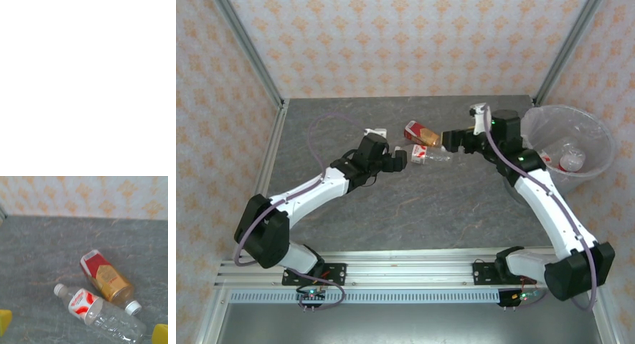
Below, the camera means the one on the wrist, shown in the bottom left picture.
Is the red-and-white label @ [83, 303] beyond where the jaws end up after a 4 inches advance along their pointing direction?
yep
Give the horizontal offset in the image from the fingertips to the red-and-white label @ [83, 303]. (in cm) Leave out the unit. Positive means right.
+2.4
